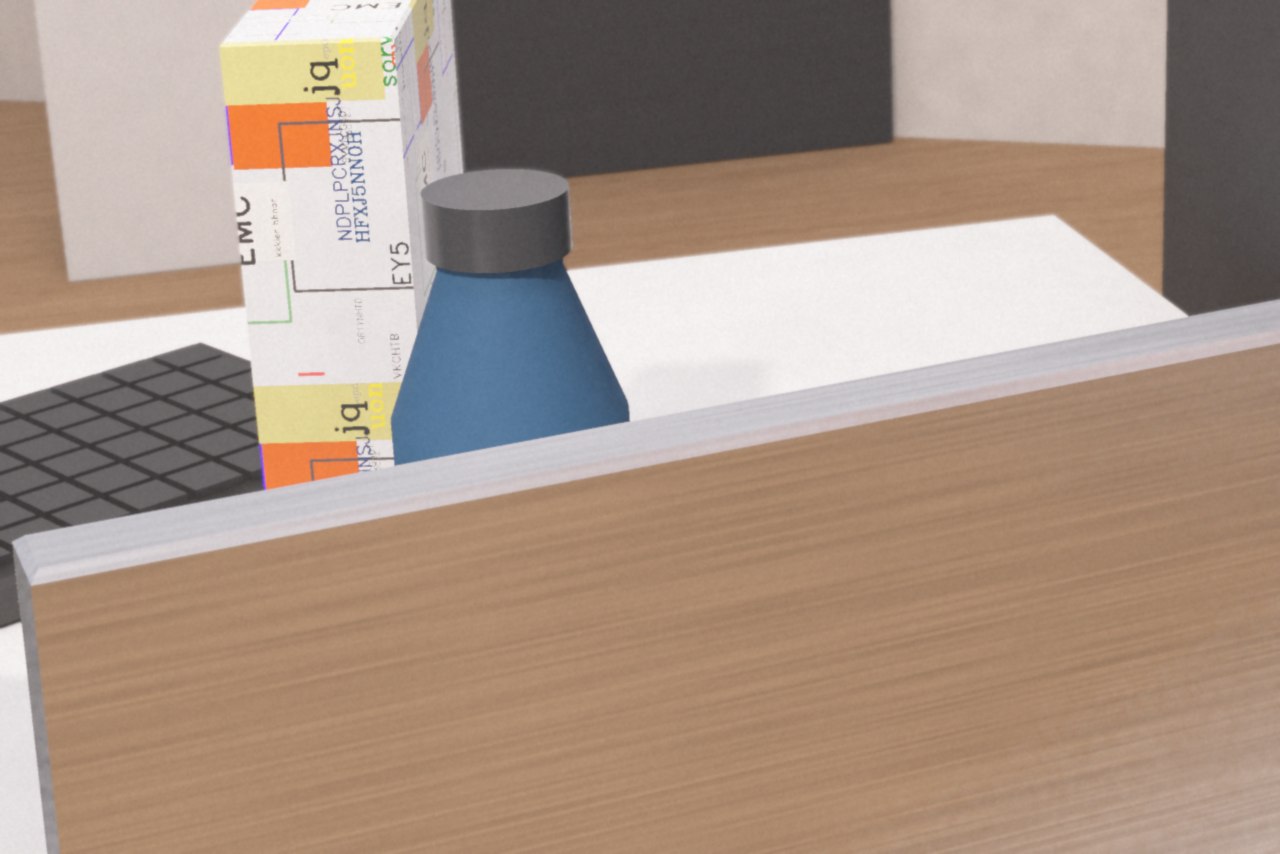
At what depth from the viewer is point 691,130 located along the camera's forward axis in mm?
3751

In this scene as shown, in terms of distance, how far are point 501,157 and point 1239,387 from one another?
343.8 centimetres

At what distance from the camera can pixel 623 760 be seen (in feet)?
0.932

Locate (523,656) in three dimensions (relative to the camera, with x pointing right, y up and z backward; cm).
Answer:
(-1.1, -2.2, -27.3)

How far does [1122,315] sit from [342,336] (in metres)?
0.424

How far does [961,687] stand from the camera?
0.297m

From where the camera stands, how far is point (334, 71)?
23.52 inches

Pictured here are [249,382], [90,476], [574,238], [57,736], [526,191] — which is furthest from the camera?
[574,238]

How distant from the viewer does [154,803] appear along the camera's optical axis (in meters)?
0.265

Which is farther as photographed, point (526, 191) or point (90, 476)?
point (90, 476)

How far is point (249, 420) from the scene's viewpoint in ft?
2.862

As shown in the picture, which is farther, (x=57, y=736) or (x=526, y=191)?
(x=526, y=191)

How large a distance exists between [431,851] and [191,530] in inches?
1.75

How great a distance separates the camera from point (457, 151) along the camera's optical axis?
69.6cm

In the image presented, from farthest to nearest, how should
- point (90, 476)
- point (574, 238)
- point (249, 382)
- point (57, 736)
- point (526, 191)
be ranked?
point (574, 238)
point (249, 382)
point (90, 476)
point (526, 191)
point (57, 736)

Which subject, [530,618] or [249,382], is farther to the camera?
[249,382]

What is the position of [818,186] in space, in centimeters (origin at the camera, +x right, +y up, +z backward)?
(22.7, 30.5, -364.6)

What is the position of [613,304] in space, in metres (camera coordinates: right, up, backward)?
(-0.009, 0.043, -1.013)

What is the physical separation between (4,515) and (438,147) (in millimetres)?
216

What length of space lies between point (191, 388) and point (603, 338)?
151 mm

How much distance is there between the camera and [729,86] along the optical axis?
12.277ft

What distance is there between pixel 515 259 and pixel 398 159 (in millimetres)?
49

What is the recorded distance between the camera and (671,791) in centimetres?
28.8
